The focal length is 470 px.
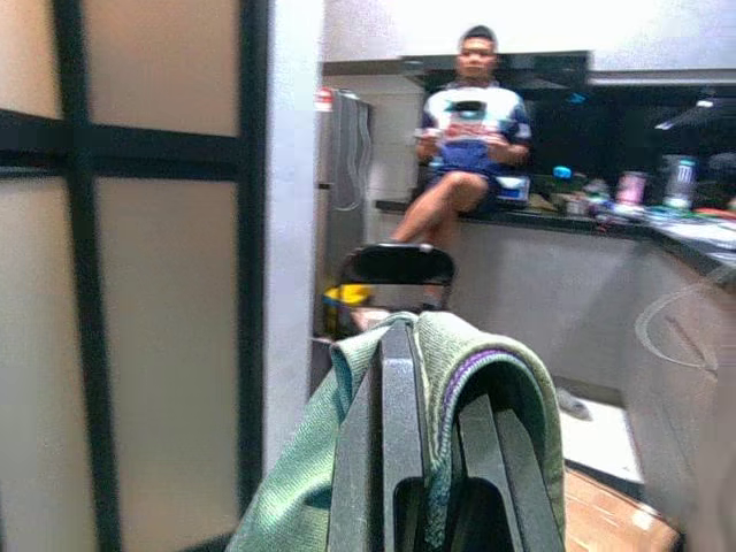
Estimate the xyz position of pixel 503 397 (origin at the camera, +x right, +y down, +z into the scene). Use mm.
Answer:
(24, 22, 84)

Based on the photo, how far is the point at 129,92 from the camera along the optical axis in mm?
803

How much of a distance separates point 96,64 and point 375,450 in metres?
0.906

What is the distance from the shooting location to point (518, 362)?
0.257 ft

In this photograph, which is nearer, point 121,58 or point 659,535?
point 121,58

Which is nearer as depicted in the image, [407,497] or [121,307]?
[407,497]

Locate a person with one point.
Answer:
(467, 151)

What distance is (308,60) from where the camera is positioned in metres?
1.067

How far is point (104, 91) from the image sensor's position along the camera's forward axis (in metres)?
0.783

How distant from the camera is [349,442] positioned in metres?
0.074

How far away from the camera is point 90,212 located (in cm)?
81.6

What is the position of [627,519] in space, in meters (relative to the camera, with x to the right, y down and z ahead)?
(0.556, 0.528, 1.011)

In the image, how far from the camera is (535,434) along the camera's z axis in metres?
0.084

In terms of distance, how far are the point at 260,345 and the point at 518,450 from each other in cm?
103.9

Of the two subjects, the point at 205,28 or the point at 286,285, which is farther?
the point at 286,285

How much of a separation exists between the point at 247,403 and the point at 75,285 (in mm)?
437

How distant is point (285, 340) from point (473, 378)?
43.92 inches

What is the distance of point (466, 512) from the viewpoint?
2.77 inches
